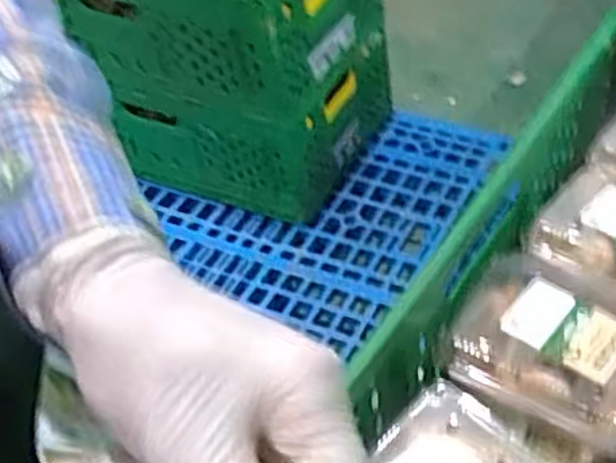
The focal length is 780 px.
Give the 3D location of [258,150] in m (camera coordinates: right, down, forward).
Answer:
(-0.084, -0.144, 1.486)

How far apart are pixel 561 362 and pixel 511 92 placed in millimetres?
1625

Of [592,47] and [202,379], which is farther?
[592,47]

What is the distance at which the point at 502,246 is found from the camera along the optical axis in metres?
0.648

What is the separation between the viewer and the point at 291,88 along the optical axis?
1367 millimetres

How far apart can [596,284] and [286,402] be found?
44.1 cm

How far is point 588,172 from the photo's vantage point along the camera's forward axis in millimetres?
703

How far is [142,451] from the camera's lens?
0.788 feet

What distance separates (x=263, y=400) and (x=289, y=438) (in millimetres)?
14

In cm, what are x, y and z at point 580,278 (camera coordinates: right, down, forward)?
(22.2, 3.7, 61.3)

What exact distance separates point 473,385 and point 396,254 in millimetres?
941

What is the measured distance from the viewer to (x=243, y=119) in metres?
1.392

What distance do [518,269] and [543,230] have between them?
0.157 ft

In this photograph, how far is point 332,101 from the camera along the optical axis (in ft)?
4.877

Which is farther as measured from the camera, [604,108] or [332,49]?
[332,49]

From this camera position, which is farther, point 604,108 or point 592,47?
point 604,108

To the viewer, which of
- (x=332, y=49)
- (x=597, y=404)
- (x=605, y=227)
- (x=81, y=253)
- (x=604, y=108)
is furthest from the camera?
(x=332, y=49)

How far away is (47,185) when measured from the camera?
0.279 metres

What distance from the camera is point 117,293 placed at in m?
0.258

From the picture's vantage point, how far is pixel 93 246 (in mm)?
264

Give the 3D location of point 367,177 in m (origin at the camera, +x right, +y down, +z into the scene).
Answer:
(0.130, -0.113, 1.684)

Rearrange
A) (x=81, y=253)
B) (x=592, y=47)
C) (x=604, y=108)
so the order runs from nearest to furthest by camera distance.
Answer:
(x=81, y=253) → (x=592, y=47) → (x=604, y=108)

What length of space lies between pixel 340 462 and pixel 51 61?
195mm
